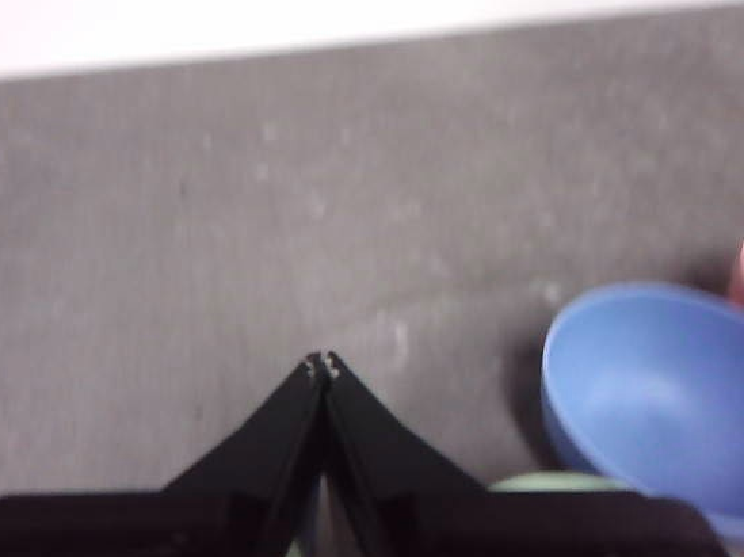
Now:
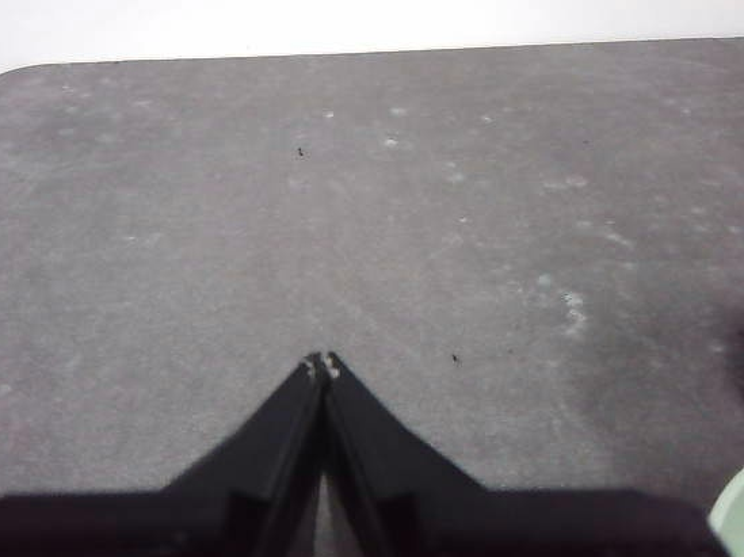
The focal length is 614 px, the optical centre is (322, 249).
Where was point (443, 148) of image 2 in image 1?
[308, 177]
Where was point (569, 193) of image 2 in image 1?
[407, 220]
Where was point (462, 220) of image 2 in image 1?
[321, 258]
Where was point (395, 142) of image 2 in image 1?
[267, 173]
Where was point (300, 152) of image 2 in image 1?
[182, 191]
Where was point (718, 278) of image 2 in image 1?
[508, 299]
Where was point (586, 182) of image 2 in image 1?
[421, 208]
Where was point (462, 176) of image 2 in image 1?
[323, 209]
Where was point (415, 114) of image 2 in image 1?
[284, 136]
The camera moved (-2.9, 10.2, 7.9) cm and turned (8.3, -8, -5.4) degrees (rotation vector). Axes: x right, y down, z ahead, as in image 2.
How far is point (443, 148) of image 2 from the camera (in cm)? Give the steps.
Match in image 1: (308, 177)
Lens distortion: small
With the camera's turn undone = (308, 177) rotated by (-8.3, 8, 5.4) degrees = (397, 269)
Shift in y = 269 - 148 = 121 px
Pixels from centre = 269 - 249 = 20 px
Depth = (focal length * move down - pixels from centre * move ahead) / shift = (614 * 10.2 - 20 * 7.9) / 121 = (6262.8 - 158) / 121 = 6104.8 / 121 = 50.5 cm
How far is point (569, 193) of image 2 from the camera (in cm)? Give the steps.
Match in image 1: (407, 220)
Lens distortion: small
With the camera's turn undone = (407, 220) rotated by (-8.3, 8, 5.4) degrees = (496, 322)
Shift in y = 322 - 193 = 129 px
Pixels from centre = 322 - 249 = 73 px
Depth = (focal length * move down - pixels from centre * move ahead) / shift = (614 * 10.2 - 73 * 7.9) / 129 = (6262.8 - 576.7) / 129 = 5686.1 / 129 = 44.1 cm
